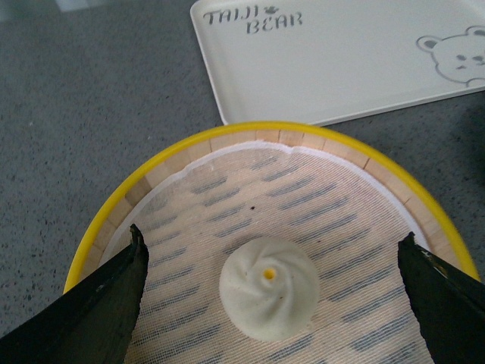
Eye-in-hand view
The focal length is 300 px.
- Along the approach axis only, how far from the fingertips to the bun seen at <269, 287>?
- That'd be 3.3 cm.
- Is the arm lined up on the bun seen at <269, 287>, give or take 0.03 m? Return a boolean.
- False
